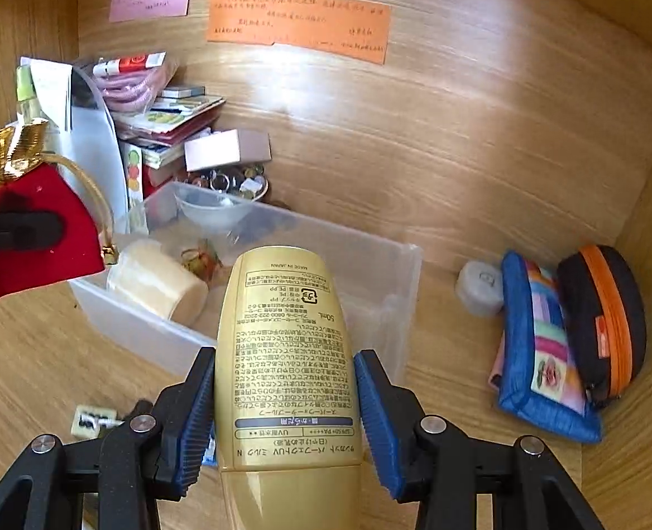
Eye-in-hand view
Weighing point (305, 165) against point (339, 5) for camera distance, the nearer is point (339, 5).
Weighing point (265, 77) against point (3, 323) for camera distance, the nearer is point (3, 323).
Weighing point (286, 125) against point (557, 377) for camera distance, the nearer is point (557, 377).
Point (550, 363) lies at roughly 9.2 inches from the camera.
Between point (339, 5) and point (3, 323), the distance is 18.4 inches.
